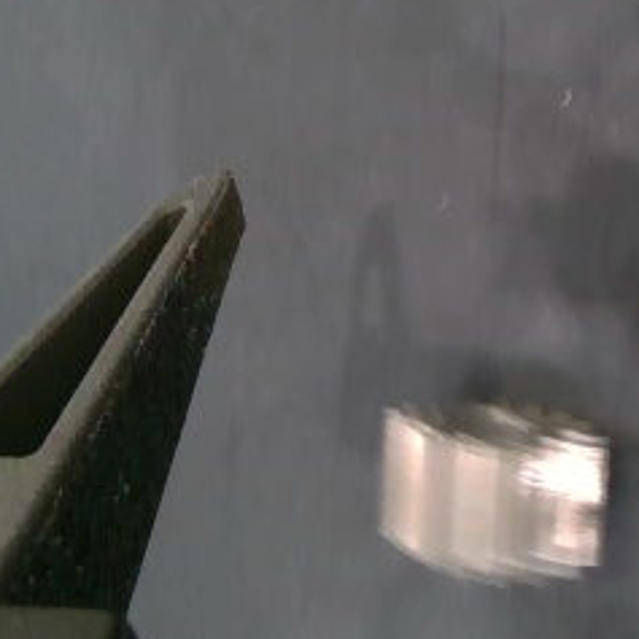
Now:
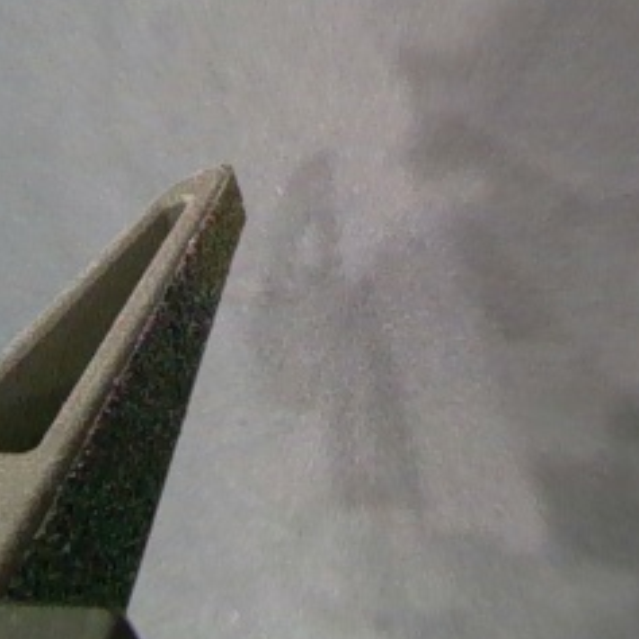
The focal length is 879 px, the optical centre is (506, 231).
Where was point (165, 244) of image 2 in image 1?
on the gripper
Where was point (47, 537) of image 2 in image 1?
on the gripper
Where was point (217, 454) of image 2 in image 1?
out of view
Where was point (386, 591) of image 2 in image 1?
out of view
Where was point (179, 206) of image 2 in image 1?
on the gripper
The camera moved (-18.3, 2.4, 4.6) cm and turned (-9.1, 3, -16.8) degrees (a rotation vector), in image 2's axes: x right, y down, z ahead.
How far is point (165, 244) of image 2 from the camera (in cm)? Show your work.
In image 1: it moves with the camera, so can't triangulate
Estimated depth ≈ 10.4 cm
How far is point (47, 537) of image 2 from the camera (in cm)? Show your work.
In image 1: it moves with the camera, so can't triangulate
Estimated depth ≈ 7.1 cm
